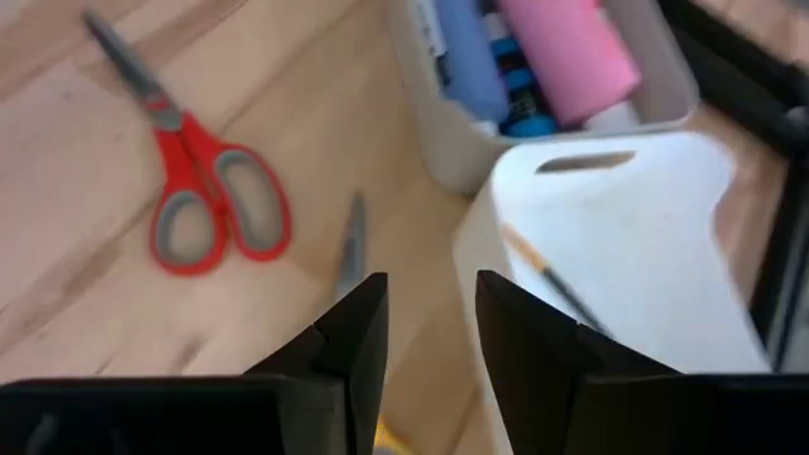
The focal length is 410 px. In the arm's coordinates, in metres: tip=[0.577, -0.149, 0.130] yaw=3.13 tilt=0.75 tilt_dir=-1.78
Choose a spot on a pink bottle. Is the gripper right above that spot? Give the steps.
Pink bottle: pixel (569, 51)
Where the gripper would land: (379, 342)
Offset right in the picture ≈ 0.097 m
Offset up in the picture ≈ 0.158 m
Picture right, in the arm's axes = (cos(yaw), sin(yaw)) = (cos(3.13), sin(3.13)) = (-1.000, 0.012)
Picture up, in the arm's axes = (-sin(yaw), cos(yaw)) = (-0.012, -1.000)
Move = offset right × picture right + offset up × picture up = 0.097 × (-1.000, 0.012) + 0.158 × (-0.012, -1.000) = (-0.099, -0.157) m
Goal = tip + move = (0.577, -0.149) + (-0.099, -0.157) = (0.478, -0.306) m
Length of the move = √((-0.099)² + (-0.157)²) = 0.186 m
Lined up (within 0.02 m)? 0.186 ≥ 0.02, so no
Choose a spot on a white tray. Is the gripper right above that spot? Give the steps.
White tray: pixel (632, 240)
Where the gripper would land: (379, 342)
Offset right in the picture ≈ 0.160 m
Offset up in the picture ≈ 0.065 m
Picture right, in the arm's axes = (cos(yaw), sin(yaw)) = (cos(3.13), sin(3.13)) = (-1.000, 0.012)
Picture up, in the arm's axes = (-sin(yaw), cos(yaw)) = (-0.012, -1.000)
Move = offset right × picture right + offset up × picture up = 0.160 × (-1.000, 0.012) + 0.065 × (-0.012, -1.000) = (-0.161, -0.063) m
Goal = tip + move = (0.577, -0.149) + (-0.161, -0.063) = (0.416, -0.212) m
Length of the move = √((-0.161)² + (-0.063)²) = 0.173 m
Lined up (within 0.02 m)? 0.173 ≥ 0.02, so no
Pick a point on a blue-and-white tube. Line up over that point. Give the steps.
Blue-and-white tube: pixel (462, 65)
Where the gripper would land: (379, 342)
Offset right in the picture ≈ 0.036 m
Offset up in the picture ≈ 0.148 m
Picture right, in the arm's axes = (cos(yaw), sin(yaw)) = (cos(3.13), sin(3.13)) = (-1.000, 0.012)
Picture up, in the arm's axes = (-sin(yaw), cos(yaw)) = (-0.012, -1.000)
Move = offset right × picture right + offset up × picture up = 0.036 × (-1.000, 0.012) + 0.148 × (-0.012, -1.000) = (-0.038, -0.148) m
Goal = tip + move = (0.577, -0.149) + (-0.038, -0.148) = (0.539, -0.297) m
Length of the move = √((-0.038)² + (-0.148)²) = 0.153 m
Lined up before the move (within 0.02 m)? 0.153 ≥ 0.02, so no
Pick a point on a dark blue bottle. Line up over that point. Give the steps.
Dark blue bottle: pixel (520, 95)
Where the gripper would land: (379, 342)
Offset right in the picture ≈ 0.079 m
Offset up in the picture ≈ 0.147 m
Picture right, in the arm's axes = (cos(yaw), sin(yaw)) = (cos(3.13), sin(3.13)) = (-1.000, 0.012)
Picture up, in the arm's axes = (-sin(yaw), cos(yaw)) = (-0.012, -1.000)
Move = offset right × picture right + offset up × picture up = 0.079 × (-1.000, 0.012) + 0.147 × (-0.012, -1.000) = (-0.081, -0.146) m
Goal = tip + move = (0.577, -0.149) + (-0.081, -0.146) = (0.496, -0.295) m
Length of the move = √((-0.081)² + (-0.146)²) = 0.167 m
Lined up before the move (within 0.02 m)? 0.167 ≥ 0.02, so no
